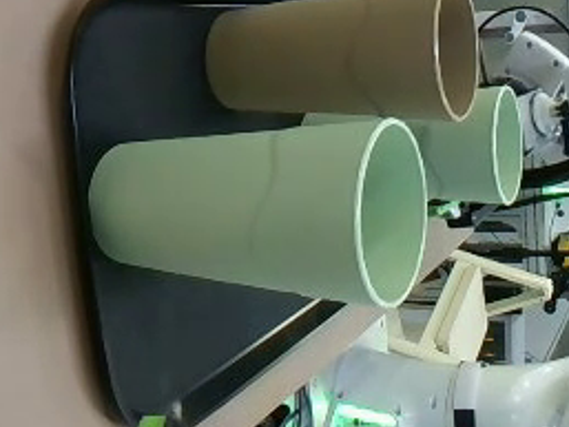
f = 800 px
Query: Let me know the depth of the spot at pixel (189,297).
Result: 498mm.
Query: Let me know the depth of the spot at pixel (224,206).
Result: 347mm.
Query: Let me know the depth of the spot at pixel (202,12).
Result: 487mm.
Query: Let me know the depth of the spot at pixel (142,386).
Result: 455mm.
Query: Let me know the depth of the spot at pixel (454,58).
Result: 459mm.
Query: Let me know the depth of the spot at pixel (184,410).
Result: 490mm.
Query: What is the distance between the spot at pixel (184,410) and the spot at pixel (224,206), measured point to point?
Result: 194mm.
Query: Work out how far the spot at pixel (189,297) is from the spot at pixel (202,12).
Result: 177mm.
